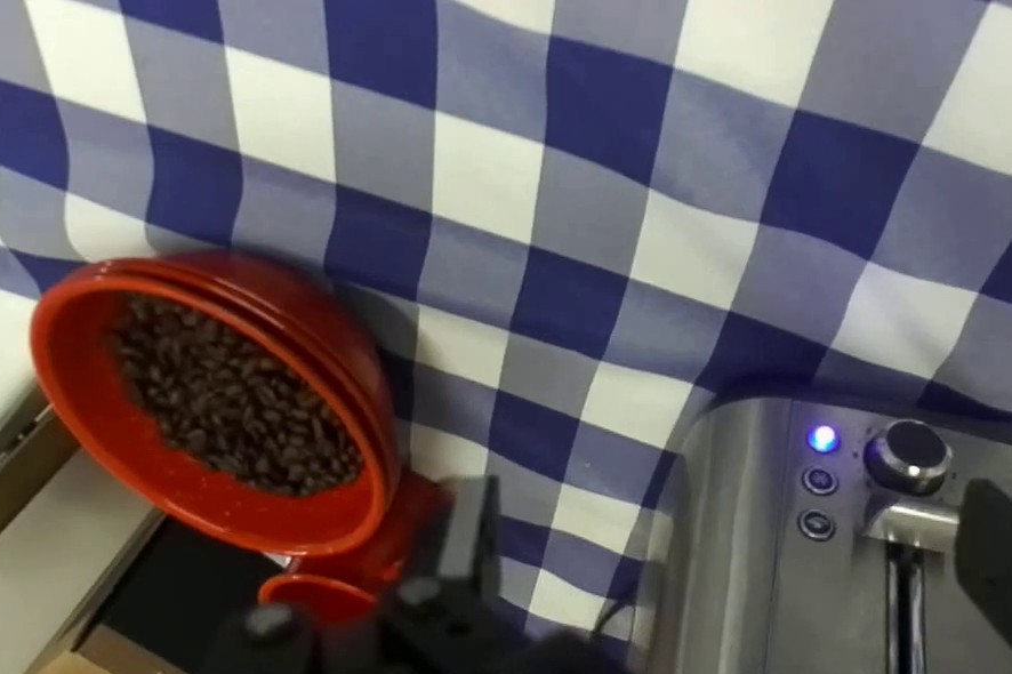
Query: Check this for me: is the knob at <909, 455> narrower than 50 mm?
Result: yes
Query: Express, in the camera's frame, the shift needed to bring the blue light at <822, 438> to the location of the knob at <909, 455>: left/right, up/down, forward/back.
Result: right by 24 mm, down by 5 mm, back by 17 mm
